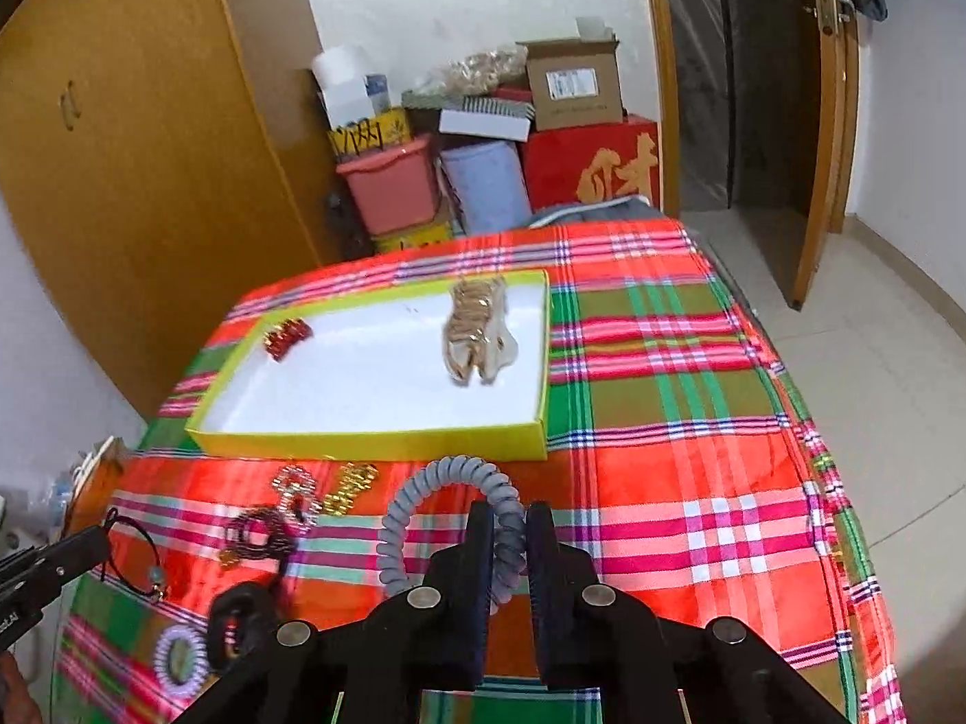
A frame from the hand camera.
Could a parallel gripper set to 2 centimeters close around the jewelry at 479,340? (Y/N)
N

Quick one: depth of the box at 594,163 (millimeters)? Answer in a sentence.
The estimated depth of the box at 594,163 from the camera is 998 millimeters.

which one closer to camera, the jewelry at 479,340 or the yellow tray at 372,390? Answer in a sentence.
Depth-wise, of the jewelry at 479,340 and the yellow tray at 372,390, the nearer is the jewelry.

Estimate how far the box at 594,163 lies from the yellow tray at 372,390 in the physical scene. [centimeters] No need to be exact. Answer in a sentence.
Between the yellow tray at 372,390 and the box at 594,163, the distance is 102 centimeters.

